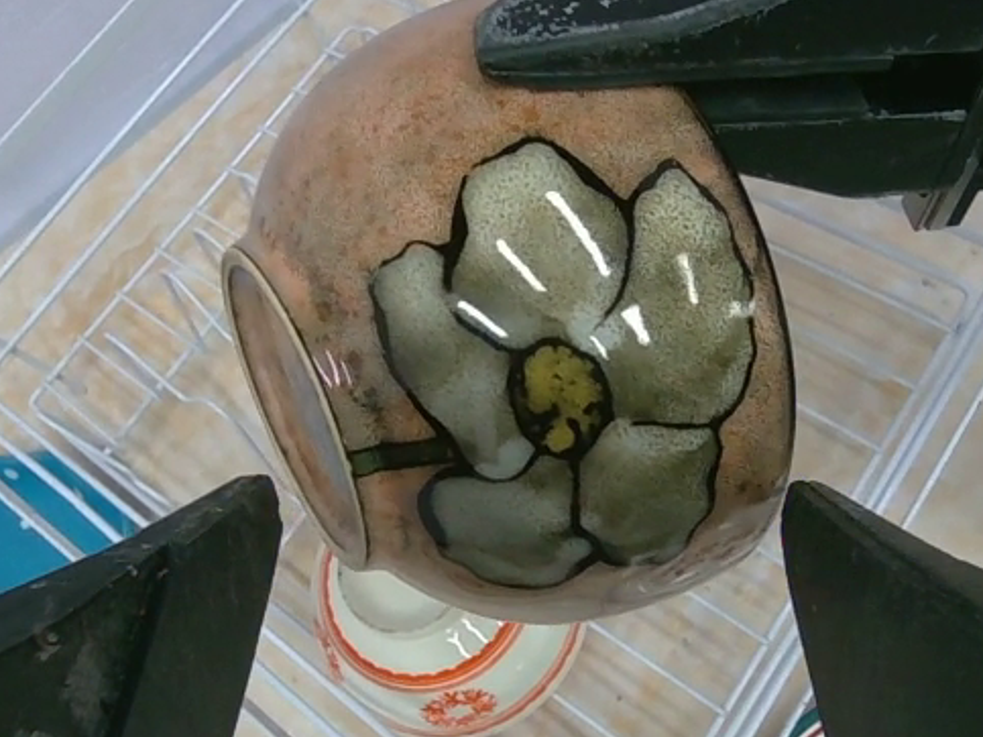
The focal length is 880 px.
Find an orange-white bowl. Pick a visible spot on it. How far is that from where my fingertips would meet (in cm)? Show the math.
Where the fingertips would meet: pixel (523, 505), depth ≈ 14.9 cm
Orange-white bowl: pixel (450, 668), depth ≈ 30.6 cm
Ahead = object depth − fingertip depth = 30.6 − 14.9 = 15.7 cm
Right of the fingertips ≈ -2.5 cm
Down from the fingertips ≈ 7.7 cm
Total distance = √(ahead² + right² + down²) = √(15.7² + (-2.5)² + 7.7²) = 17.7 cm
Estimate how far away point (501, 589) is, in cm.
14.9
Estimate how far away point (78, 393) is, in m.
0.477
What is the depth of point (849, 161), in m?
0.155
